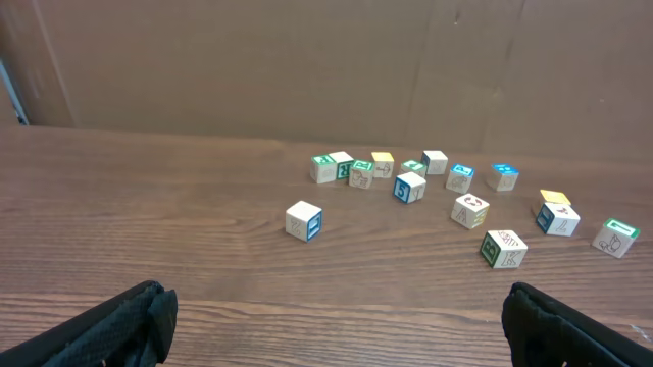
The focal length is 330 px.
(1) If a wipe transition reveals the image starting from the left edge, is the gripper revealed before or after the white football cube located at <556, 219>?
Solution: before
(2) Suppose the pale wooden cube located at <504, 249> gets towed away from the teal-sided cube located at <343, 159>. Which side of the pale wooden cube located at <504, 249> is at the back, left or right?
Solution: left
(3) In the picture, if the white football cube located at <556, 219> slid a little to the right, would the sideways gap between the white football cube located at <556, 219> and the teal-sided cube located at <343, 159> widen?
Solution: yes
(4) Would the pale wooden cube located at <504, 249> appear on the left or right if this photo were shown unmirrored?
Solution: right
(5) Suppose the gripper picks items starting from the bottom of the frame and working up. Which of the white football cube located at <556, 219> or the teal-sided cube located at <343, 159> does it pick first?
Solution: the white football cube
